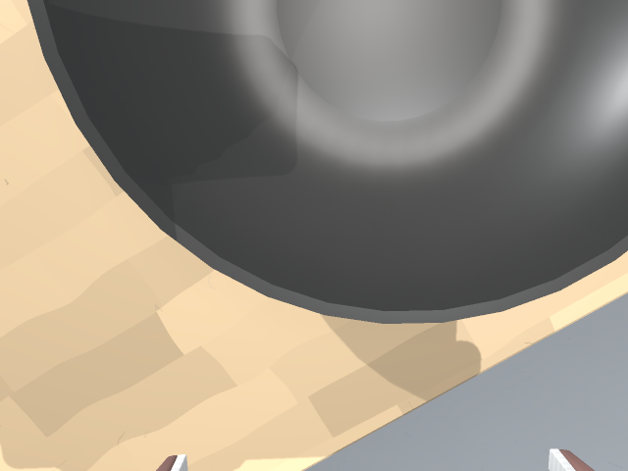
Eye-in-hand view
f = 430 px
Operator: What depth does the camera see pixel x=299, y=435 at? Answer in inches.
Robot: 5.8
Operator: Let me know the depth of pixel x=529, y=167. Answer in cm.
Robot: 11.8
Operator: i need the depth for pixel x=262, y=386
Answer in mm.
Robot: 142
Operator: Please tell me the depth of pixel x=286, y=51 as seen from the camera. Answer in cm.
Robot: 11.9
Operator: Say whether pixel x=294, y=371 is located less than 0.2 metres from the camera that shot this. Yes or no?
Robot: Yes.
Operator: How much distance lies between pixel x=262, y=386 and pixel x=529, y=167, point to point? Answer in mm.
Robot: 104
